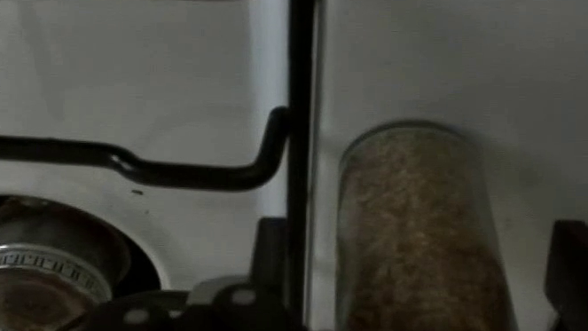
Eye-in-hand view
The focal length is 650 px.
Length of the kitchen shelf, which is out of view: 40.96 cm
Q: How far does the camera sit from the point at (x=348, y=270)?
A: Somewhere near 16.2 centimetres.
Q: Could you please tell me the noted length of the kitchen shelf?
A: 40.96 cm
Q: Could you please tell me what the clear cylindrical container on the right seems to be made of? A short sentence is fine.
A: It seems to be made of clear glass or plastic.
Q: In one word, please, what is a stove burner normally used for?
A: Cooking
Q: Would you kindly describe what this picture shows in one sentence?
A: A dim close-up shows a white stove with a black metal grate and a round burner on the left, and a clear container filled with brownish contents on the right.
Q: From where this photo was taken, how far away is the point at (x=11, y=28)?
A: 20.7 centimetres.
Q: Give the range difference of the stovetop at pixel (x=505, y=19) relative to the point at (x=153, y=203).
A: I'd say -9.2 centimetres.
